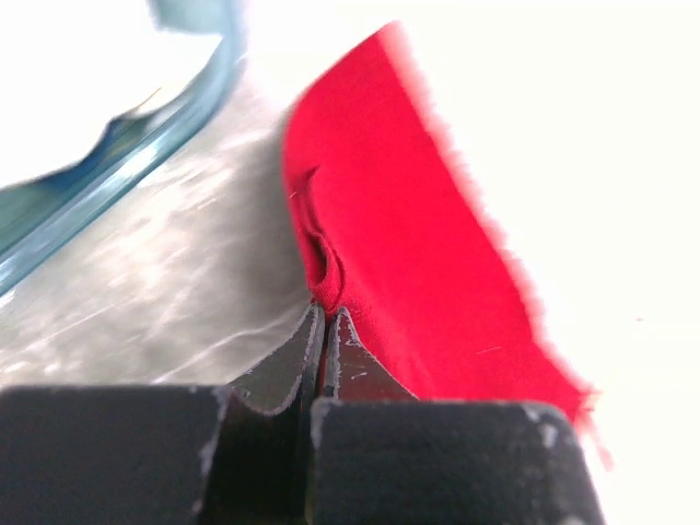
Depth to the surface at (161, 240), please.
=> Somewhere near 0.311 m.
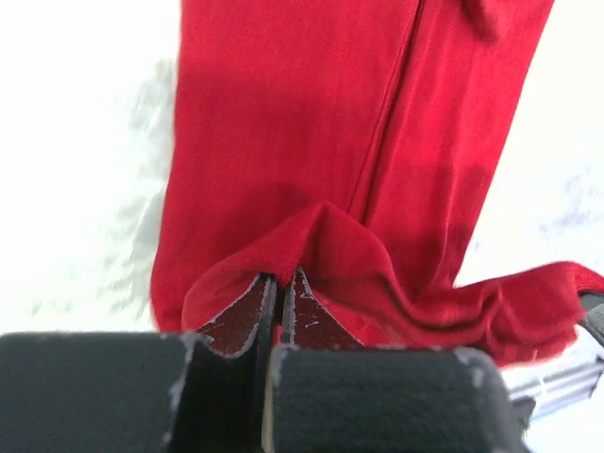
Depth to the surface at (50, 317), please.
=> Somewhere near 0.186 m.
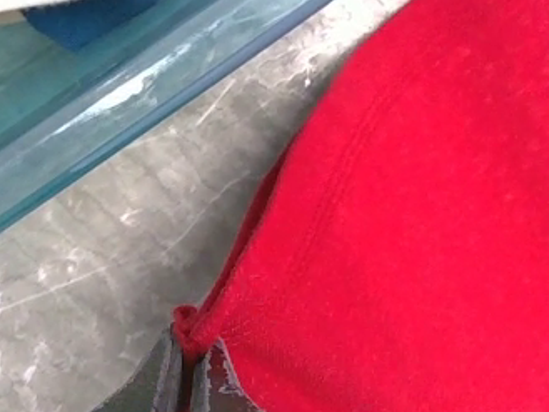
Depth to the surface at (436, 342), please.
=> Somewhere near 0.238 m.
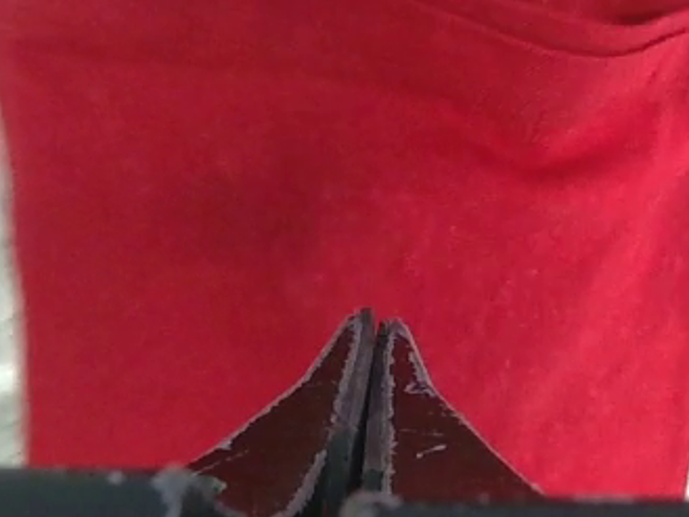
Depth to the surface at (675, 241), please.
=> Somewhere near 0.283 m.
